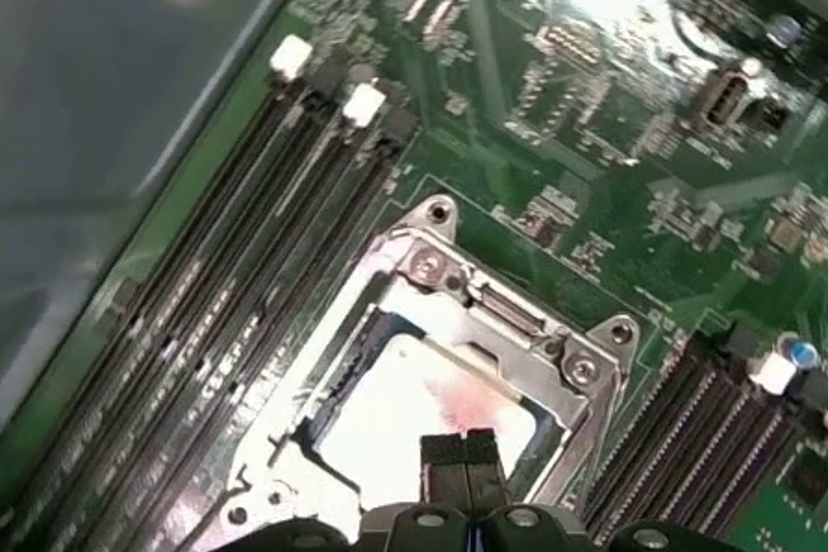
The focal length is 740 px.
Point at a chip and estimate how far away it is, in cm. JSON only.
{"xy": [812, 476], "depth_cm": 17.0}
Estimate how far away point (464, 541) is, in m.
0.10
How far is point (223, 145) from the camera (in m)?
0.19
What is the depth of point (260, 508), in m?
0.19
